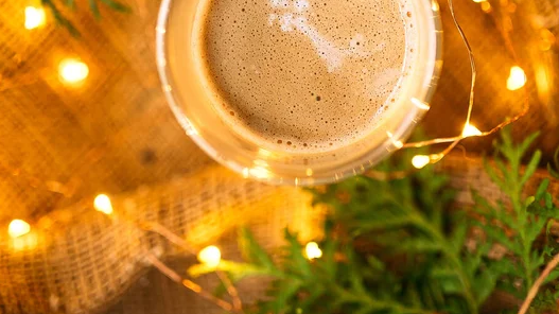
Not the pixel distance, the real one: how far is the glass coffee cup near column 298, row 44 from the cup rim near column 166, row 15?
Answer: 42 millimeters.
Based on this photo, what's the distance between pixel column 438, row 243 and pixel column 301, row 209?
Answer: 45 millimeters.
Camera distance of the glass coffee cup?
Answer: 320 millimeters.
The cup rim is how far from the camera?
Answer: 309 millimeters.
Could you work out the distance between pixel column 108, row 67 and pixel column 63, row 115?
Answer: 21 millimeters.
